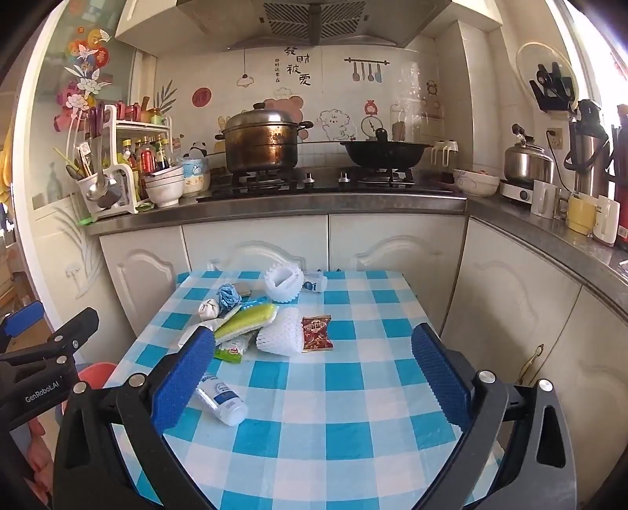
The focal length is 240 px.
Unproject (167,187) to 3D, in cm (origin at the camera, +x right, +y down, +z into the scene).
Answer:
(-42.5, -20.6, 57.5)

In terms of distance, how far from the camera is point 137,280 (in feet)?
2.202

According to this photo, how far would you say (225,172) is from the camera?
102.1 centimetres

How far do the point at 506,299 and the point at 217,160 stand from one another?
122.7cm

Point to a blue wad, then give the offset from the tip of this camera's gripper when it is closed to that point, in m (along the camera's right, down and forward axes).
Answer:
(229,296), offset (-0.152, 0.029, 0.268)

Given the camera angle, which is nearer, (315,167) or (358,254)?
(358,254)

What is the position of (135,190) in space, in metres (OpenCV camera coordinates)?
(-0.562, -0.213, 0.577)

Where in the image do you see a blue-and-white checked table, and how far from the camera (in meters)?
(353, 428), 0.248 meters

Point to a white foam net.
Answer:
(280, 337)

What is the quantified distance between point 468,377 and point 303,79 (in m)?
1.183

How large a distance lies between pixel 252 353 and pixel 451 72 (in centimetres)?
130.7

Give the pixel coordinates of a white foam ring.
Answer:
[283, 283]

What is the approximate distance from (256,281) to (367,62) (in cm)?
108.1

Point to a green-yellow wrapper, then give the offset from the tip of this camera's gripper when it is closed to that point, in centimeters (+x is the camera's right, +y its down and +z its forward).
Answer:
[245, 321], offset (-11.1, 6.1, 23.3)

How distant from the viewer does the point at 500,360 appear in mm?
426

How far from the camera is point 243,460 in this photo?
200 millimetres

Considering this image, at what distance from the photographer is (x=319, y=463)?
20.3cm

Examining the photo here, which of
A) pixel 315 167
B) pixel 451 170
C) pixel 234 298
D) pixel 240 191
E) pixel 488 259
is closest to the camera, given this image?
pixel 234 298

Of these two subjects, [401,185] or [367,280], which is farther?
[401,185]

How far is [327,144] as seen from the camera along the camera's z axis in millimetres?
1007

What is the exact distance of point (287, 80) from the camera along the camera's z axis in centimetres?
87.2

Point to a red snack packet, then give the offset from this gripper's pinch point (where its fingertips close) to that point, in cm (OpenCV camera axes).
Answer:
(316,334), offset (0.0, 9.1, 27.1)

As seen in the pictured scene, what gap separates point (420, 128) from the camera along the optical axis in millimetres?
964
